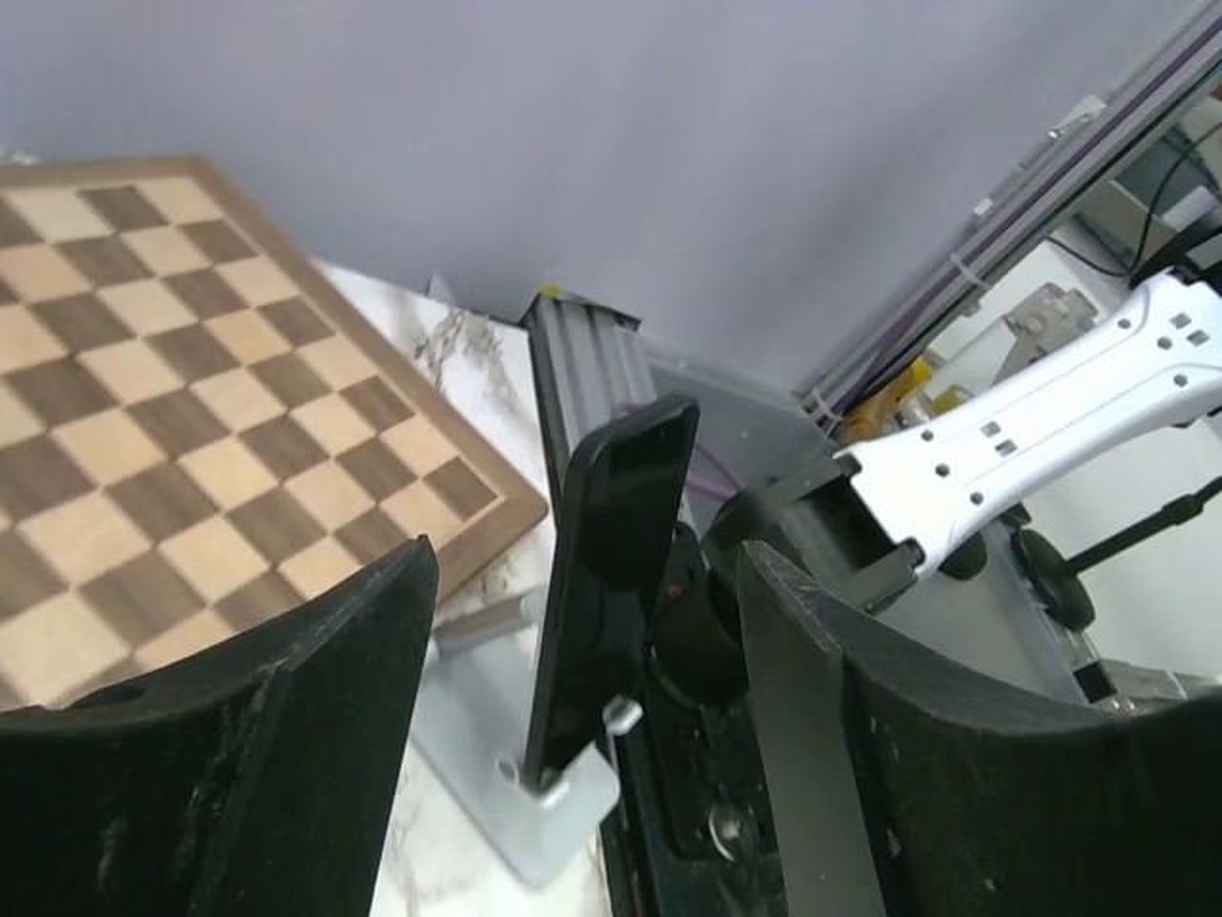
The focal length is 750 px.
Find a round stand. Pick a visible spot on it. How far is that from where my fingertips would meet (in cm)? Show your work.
Where the fingertips would meet: at (584, 562), depth ≈ 14.9 cm
Round stand: at (1058, 587), depth ≈ 74.3 cm
Ahead = object depth - fingertip depth = 74.3 - 14.9 = 59.4 cm
Right of the fingertips ≈ 45.0 cm
Down from the fingertips ≈ 10.1 cm
Distance = √(ahead² + right² + down²) = √(59.4² + 45.0² + 10.1²) = 75.2 cm
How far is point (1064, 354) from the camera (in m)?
0.34
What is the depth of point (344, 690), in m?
0.10
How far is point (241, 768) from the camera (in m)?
0.07
